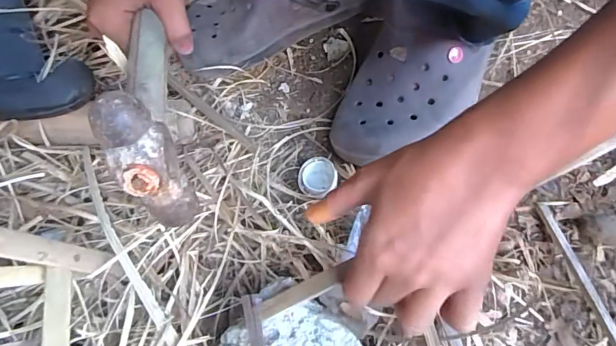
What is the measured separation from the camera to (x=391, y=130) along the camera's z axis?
0.395 m

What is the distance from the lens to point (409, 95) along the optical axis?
1.346 feet

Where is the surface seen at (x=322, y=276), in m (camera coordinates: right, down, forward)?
(0.011, 0.073, 0.297)

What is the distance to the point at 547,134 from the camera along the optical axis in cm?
21.5

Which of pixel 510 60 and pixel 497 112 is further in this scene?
pixel 510 60

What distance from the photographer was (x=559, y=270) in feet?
1.137

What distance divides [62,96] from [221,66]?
0.160m

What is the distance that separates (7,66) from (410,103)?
454 millimetres

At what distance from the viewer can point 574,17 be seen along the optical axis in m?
0.487

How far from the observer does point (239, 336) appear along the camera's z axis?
29.9cm

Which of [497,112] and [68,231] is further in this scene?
[68,231]

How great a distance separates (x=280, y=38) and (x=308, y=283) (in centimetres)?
30.9

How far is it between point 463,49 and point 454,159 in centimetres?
22.9

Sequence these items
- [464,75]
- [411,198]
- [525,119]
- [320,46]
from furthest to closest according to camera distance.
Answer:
1. [320,46]
2. [464,75]
3. [411,198]
4. [525,119]

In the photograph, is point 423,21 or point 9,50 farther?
point 9,50

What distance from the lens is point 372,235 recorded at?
24.8 cm

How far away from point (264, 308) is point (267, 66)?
0.311 meters

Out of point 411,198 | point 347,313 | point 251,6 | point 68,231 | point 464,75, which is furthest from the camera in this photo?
point 251,6

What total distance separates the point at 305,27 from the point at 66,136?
11.12 inches

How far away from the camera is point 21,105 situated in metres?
0.413

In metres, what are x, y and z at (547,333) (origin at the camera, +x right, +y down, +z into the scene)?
(0.185, 0.123, 0.321)

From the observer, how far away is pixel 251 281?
38.0 centimetres

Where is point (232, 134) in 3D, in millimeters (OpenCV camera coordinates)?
(-78, -40, 441)
